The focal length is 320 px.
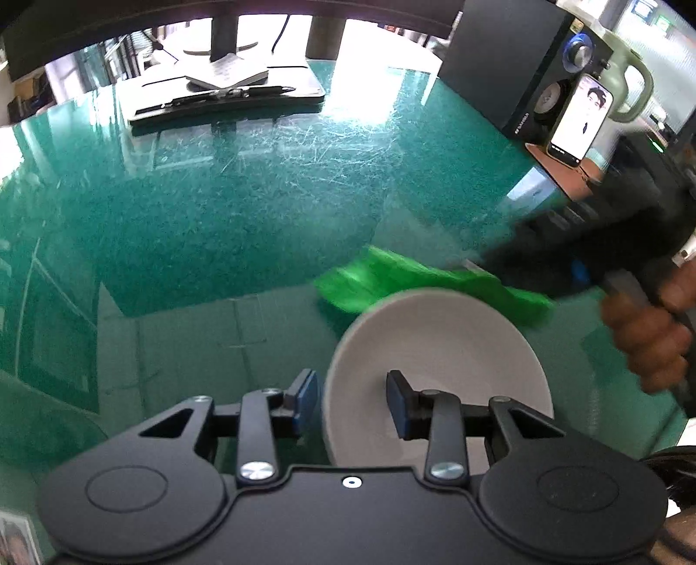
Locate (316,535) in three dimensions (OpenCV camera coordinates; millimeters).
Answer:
(-6, 39, 43)

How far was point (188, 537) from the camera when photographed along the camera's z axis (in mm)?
38

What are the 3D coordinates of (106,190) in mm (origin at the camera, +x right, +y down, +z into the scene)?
(-199, -88, 195)

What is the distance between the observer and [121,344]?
5.76 inches

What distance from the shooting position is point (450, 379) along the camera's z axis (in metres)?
0.16

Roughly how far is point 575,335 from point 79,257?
1.259 ft

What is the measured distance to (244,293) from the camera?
0.18m

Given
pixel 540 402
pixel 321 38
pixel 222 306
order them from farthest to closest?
pixel 321 38 > pixel 222 306 > pixel 540 402

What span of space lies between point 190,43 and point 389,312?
62.9cm

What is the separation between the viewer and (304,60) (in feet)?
1.14

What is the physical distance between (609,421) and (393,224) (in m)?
0.24

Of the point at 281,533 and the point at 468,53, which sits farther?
the point at 468,53

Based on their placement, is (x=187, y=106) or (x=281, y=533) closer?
(x=281, y=533)

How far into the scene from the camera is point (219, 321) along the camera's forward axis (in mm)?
168

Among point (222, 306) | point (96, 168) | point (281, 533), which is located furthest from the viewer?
point (96, 168)

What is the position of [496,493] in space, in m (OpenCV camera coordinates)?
(0.028, 0.038, 0.050)

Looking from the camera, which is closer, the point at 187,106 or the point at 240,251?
the point at 240,251

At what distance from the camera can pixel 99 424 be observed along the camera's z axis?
0.12 metres

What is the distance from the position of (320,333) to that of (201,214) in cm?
11.9

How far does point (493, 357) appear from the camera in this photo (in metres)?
0.15

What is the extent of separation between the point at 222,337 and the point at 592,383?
27.0 cm

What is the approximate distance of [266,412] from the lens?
0.278 feet

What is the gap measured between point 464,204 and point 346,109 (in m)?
0.17
